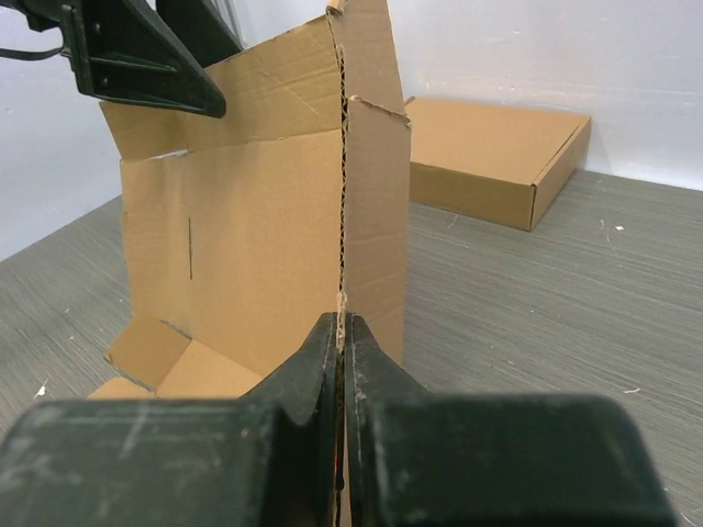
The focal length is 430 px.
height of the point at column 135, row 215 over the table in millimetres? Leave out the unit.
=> 131
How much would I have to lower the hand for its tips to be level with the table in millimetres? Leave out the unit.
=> 206
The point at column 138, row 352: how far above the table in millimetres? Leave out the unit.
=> 41
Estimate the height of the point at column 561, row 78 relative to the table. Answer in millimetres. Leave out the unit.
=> 99
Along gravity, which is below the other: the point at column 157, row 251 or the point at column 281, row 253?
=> point at column 157, row 251
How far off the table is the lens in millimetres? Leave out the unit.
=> 315
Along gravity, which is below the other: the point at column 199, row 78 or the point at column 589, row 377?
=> point at column 589, row 377
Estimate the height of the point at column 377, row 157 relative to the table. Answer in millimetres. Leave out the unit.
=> 234
